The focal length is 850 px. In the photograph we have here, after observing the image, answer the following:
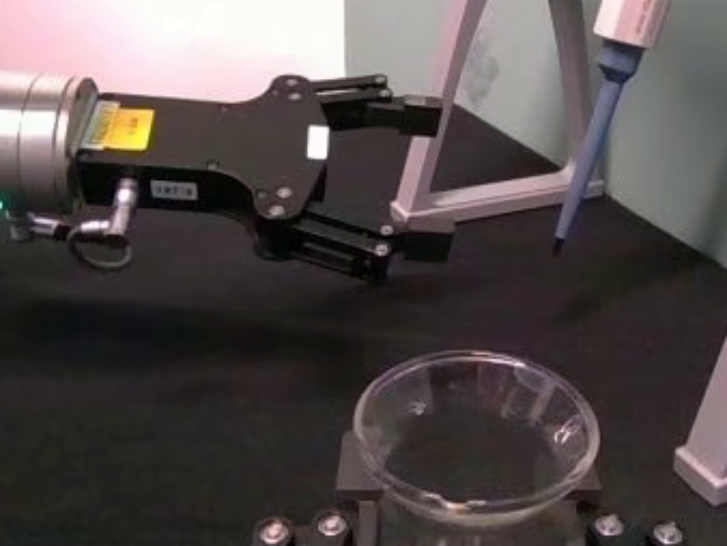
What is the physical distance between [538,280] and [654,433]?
14.5 cm

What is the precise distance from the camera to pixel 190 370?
1.399 ft

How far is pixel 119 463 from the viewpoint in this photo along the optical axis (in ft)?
1.208

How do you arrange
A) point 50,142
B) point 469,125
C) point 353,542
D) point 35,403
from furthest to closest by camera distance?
point 469,125 → point 35,403 → point 50,142 → point 353,542

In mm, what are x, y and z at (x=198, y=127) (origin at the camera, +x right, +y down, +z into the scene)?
(-66, -59, 345)

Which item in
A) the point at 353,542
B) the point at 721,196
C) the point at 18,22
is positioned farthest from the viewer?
the point at 18,22

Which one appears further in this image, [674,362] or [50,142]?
[674,362]

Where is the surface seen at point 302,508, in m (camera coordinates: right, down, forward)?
(-0.023, 0.091, 0.343)

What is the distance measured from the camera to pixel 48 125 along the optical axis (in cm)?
32.4

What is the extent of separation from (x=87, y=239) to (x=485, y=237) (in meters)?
0.297

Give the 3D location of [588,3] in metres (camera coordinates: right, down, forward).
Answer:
(0.161, -0.194, 0.584)

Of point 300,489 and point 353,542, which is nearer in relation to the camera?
point 353,542

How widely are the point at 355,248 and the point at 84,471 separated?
14.9 cm

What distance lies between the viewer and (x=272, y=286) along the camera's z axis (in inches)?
19.55

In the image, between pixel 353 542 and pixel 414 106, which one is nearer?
pixel 353 542

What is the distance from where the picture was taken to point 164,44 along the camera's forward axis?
100.7 centimetres

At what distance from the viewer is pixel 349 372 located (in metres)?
0.423

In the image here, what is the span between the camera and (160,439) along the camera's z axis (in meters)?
0.381

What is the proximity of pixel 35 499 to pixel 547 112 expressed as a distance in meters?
0.489

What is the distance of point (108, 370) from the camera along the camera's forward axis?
16.74 inches

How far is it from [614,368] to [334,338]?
14.4 cm

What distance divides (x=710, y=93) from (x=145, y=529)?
40.5cm

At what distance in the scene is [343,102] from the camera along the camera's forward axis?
1.219 feet
